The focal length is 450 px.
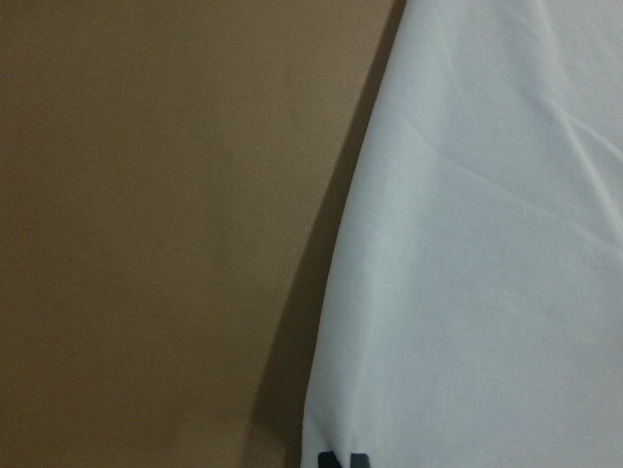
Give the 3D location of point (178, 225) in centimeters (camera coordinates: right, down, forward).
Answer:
(-4.6, -0.4, 15.6)

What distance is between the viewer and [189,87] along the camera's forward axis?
0.161m

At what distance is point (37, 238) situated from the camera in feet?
0.456

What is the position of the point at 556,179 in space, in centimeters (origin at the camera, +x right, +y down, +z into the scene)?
(12.4, -2.9, 23.0)

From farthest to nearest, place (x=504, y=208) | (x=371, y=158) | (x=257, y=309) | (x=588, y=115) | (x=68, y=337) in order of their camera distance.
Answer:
(x=588, y=115) > (x=504, y=208) > (x=371, y=158) > (x=257, y=309) > (x=68, y=337)

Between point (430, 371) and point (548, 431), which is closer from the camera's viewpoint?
point (430, 371)

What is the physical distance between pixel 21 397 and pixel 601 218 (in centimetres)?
27.0

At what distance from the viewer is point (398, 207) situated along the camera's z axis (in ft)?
0.621

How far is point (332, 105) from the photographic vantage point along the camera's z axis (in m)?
0.183

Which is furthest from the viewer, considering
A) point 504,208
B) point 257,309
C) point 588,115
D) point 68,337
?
point 588,115

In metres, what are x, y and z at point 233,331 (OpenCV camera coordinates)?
(-0.028, 0.034, 0.161)

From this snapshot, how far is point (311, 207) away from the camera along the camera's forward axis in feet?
0.579

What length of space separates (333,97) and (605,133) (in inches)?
6.60

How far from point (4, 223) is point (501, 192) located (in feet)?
0.654

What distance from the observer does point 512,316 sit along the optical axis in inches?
8.35

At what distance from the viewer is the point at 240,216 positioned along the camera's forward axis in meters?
0.165

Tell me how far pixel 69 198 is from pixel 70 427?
7.1 centimetres

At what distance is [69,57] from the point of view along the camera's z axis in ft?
0.478

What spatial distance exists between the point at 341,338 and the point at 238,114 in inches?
3.64

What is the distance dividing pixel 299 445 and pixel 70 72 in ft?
0.496

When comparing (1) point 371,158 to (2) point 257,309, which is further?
(1) point 371,158

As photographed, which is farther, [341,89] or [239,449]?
[341,89]

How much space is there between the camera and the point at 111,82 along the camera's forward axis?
0.493ft
